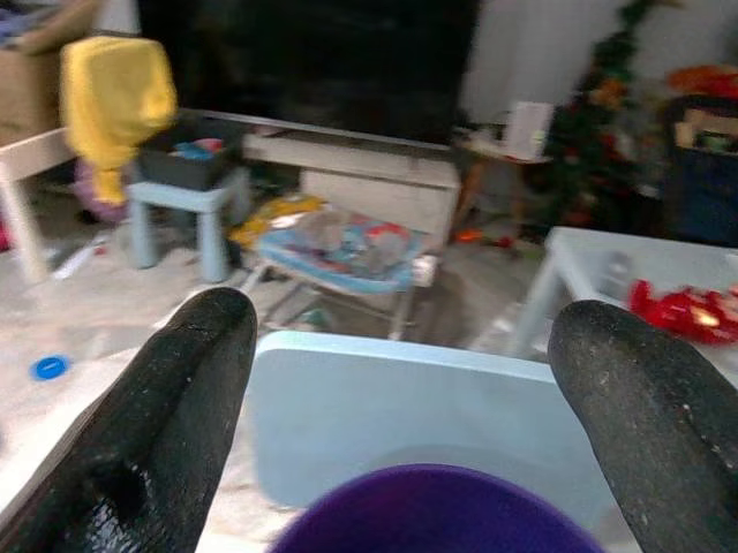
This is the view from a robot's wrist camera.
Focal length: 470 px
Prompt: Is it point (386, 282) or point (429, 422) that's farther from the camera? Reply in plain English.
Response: Looking at point (386, 282) and point (429, 422), the one further back is point (386, 282).

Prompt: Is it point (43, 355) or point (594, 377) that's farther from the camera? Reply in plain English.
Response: Looking at point (43, 355) and point (594, 377), the one further back is point (43, 355).

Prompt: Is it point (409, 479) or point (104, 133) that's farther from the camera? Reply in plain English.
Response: Looking at point (409, 479) and point (104, 133), the one further back is point (104, 133).

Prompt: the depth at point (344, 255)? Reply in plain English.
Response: The camera's distance to point (344, 255) comes out to 1363 mm.

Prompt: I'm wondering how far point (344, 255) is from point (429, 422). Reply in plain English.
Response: The estimated distance from point (344, 255) to point (429, 422) is 973 mm.

